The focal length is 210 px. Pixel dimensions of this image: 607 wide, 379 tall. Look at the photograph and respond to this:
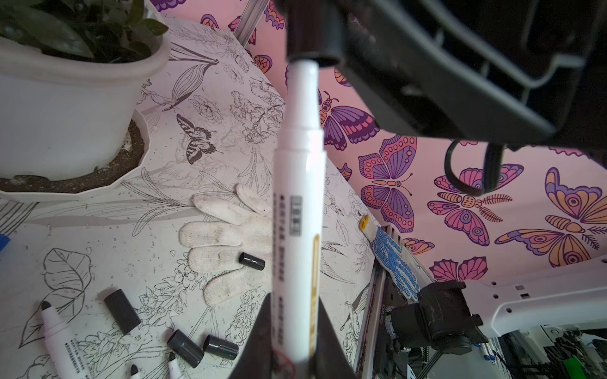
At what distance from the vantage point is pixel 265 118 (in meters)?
0.515

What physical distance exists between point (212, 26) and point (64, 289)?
0.634 m

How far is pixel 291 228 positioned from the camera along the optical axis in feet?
0.158

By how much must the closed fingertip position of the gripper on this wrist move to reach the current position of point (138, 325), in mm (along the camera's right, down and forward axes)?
(-137, 68, 99)

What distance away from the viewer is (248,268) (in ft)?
0.929

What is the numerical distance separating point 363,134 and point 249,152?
14.25 inches

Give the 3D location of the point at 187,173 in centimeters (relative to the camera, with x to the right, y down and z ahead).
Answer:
(-14.7, -1.5, 30.2)

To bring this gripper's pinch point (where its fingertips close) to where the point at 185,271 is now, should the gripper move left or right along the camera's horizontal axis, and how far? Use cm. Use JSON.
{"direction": "left", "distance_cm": 11.8}

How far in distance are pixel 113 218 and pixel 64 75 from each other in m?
0.146

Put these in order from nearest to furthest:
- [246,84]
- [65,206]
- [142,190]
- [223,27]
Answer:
1. [65,206]
2. [142,190]
3. [246,84]
4. [223,27]

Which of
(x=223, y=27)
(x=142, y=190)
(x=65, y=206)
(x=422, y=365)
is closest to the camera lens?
(x=65, y=206)

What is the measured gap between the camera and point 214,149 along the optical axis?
35.8cm

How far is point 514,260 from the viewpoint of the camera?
0.554 m

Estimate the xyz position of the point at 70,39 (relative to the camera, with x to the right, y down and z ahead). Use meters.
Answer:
(-0.108, -0.067, 0.104)

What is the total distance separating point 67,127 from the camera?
0.160 m

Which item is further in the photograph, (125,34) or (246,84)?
(246,84)

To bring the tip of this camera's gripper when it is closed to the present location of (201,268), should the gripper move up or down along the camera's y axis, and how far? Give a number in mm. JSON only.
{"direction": "down", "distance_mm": 40}

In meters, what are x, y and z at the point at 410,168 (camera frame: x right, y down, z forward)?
(0.330, -0.044, 0.592)

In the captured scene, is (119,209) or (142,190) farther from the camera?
(142,190)

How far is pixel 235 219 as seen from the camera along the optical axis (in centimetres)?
30.9

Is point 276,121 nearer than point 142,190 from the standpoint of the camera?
No

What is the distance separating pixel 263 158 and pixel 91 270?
296mm

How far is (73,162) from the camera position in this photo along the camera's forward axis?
0.194 m

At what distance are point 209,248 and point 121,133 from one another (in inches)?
5.91

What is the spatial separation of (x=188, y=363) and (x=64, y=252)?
14.4 cm

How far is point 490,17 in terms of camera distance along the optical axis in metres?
0.062

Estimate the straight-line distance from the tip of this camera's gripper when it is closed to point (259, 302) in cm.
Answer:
20.8
